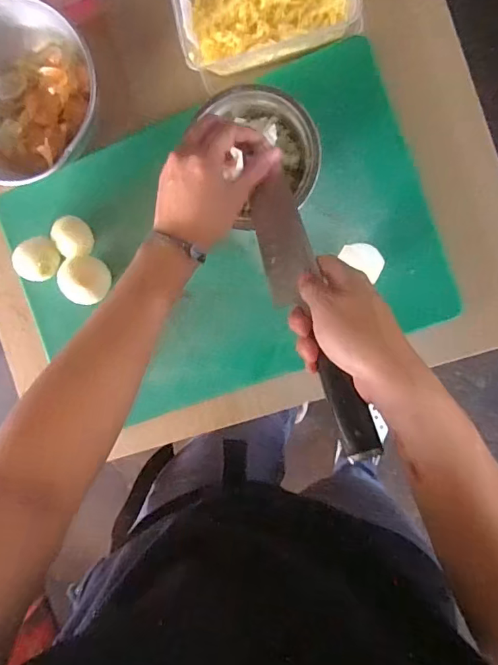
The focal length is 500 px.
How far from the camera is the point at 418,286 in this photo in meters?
0.493

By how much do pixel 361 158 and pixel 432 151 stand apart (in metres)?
0.083

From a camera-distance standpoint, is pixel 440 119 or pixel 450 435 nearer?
pixel 450 435

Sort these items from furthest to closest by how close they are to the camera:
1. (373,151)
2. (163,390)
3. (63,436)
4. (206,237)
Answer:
(163,390) → (373,151) → (206,237) → (63,436)

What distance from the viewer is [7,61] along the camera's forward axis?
537 millimetres

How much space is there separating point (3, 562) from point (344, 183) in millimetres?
422

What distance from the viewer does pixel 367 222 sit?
498 mm

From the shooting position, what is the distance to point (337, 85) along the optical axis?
18.73 inches

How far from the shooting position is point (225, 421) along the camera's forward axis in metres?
0.571

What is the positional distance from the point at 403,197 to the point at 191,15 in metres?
0.287

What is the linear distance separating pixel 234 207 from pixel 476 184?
25.7 cm

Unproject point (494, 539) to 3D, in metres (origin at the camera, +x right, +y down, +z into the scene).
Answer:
(0.147, 0.123, 0.300)

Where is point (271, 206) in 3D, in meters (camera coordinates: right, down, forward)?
(0.021, -0.116, 0.449)

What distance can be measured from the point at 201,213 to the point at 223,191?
27 millimetres

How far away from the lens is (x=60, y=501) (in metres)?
0.362

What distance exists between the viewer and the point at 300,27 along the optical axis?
1.551ft

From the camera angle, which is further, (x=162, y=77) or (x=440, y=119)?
(x=162, y=77)

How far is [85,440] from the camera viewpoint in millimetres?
377

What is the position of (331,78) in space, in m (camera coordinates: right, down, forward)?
(0.082, -0.251, 0.476)

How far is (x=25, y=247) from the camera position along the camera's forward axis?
0.524 meters

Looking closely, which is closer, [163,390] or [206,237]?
[206,237]

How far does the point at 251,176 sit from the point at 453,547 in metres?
0.315

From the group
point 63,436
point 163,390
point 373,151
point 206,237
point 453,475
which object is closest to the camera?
point 453,475
